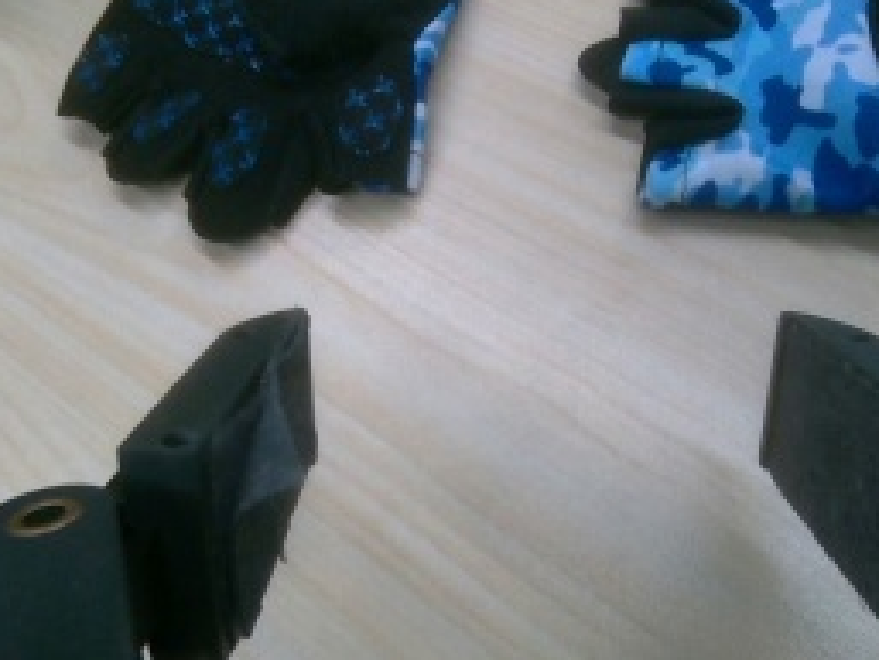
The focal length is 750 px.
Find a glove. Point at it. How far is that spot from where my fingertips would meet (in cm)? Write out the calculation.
Where the fingertips would meet: at (529, 351), depth ≈ 11.2 cm
Glove: at (251, 70), depth ≈ 17.4 cm
Ahead = object depth − fingertip depth = 17.4 − 11.2 = 6.2 cm
Right of the fingertips ≈ -6.0 cm
Down from the fingertips ≈ -6.2 cm
Total distance = √(ahead² + right² + down²) = √(6.2² + (-6.0)² + (-6.2)²) = 10.6 cm
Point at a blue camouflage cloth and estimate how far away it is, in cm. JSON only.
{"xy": [832, 152], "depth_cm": 14.3}
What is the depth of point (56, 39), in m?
0.20
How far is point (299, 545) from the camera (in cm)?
12.7
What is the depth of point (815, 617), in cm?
11.2
